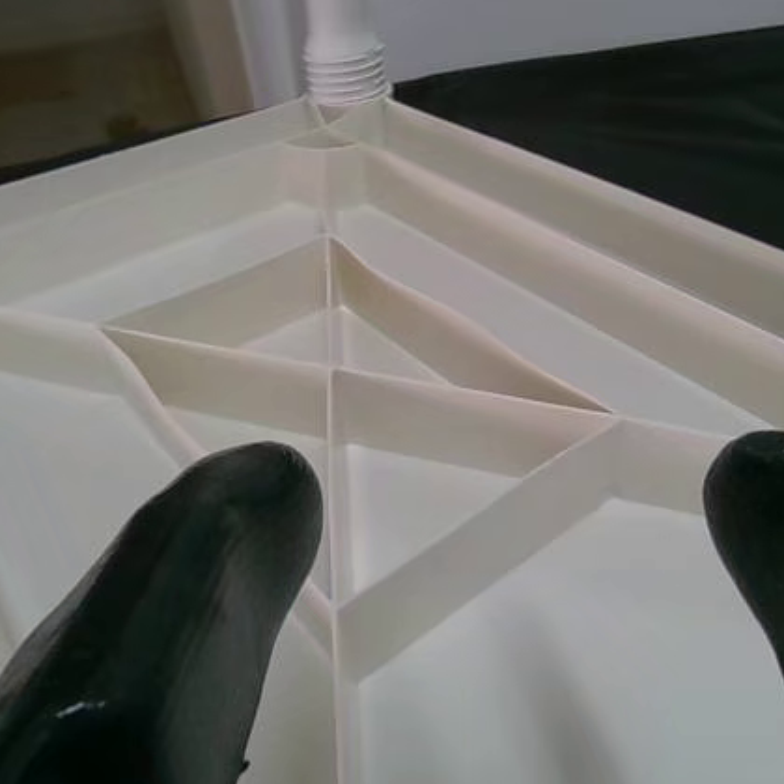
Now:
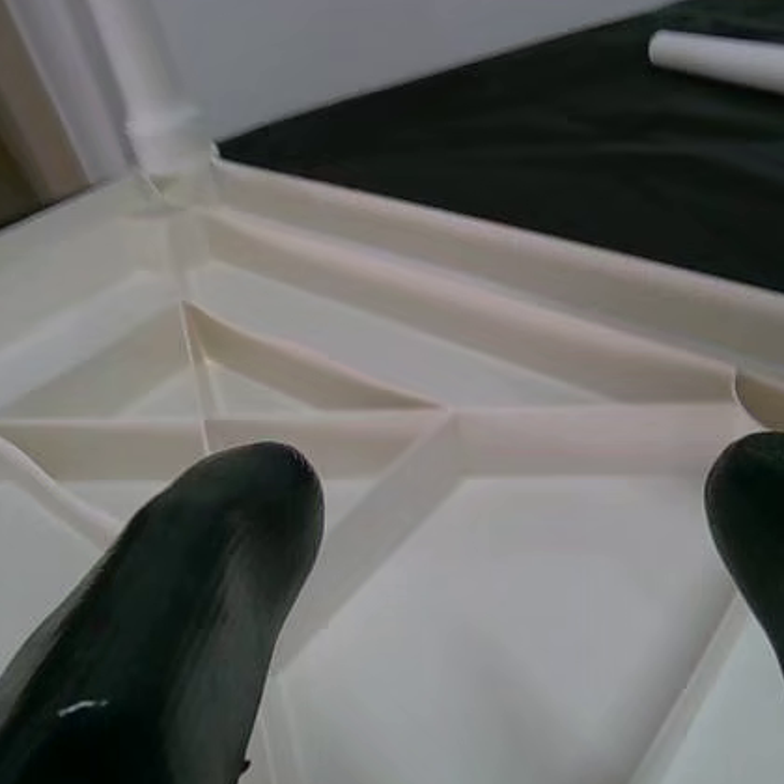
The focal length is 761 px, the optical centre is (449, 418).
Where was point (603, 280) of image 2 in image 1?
out of view
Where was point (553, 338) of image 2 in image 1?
[741, 354]
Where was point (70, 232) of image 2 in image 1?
[228, 148]
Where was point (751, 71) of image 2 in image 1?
out of view
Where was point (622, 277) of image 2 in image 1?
out of view
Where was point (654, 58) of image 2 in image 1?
out of view
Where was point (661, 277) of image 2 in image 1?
out of view
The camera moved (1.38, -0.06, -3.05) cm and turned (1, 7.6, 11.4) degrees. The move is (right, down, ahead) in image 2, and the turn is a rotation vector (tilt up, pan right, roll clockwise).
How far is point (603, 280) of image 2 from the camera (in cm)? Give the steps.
Match in image 1: out of view, so can't triangulate
Estimated depth ≈ 25.4 cm
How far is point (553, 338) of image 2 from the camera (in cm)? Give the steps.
Match in image 1: (741, 354)
Lens distortion: small
With the camera's turn undone = (741, 354) rotated by (-1, -7.6, -11.4) degrees = (614, 325)
Parallax in x = 614 - 553 = 61 px
Pixels from centre = 614 - 449 = 165 px
Depth = (focal length · move right - pixels from centre · move ahead) / parallax = (761 · 1.38 - 165 · (-3.05)) / 61 = (1050.18 - (-503.25)) / 61 = 1553.43 / 61 = 25.5 cm
